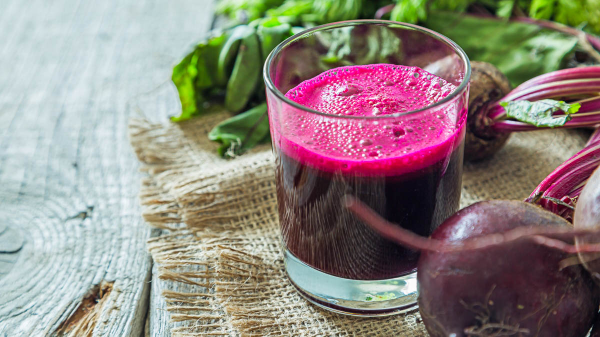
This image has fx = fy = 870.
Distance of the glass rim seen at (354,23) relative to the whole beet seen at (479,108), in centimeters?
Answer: 10.6 cm
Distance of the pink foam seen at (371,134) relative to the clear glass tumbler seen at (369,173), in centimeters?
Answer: 1.4 cm
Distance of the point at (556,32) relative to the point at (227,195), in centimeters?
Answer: 22.1 cm
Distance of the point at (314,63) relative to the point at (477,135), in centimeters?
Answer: 10.8 cm
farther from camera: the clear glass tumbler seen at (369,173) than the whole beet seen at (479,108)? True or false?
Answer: false
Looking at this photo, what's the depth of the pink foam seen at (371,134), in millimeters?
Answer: 318 mm
